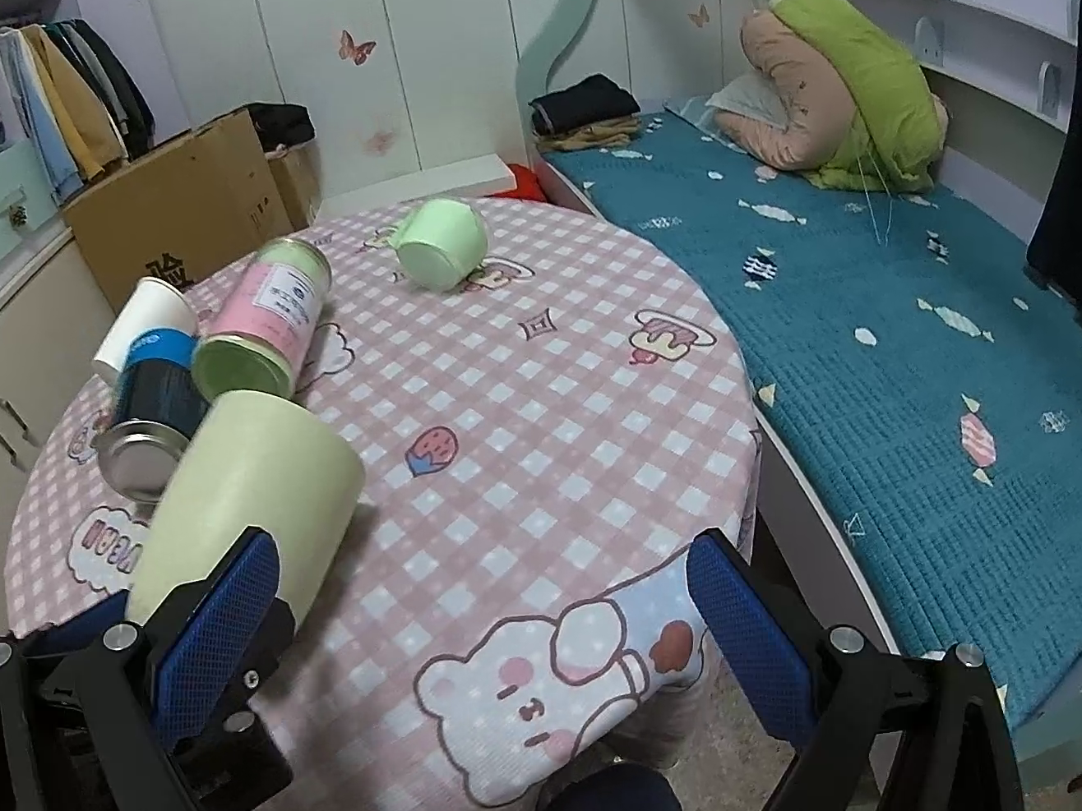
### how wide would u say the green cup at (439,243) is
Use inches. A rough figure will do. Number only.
3

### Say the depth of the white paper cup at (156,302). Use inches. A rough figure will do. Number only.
14

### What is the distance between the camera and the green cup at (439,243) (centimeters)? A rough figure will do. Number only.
34

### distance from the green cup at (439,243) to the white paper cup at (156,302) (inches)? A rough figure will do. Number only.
10

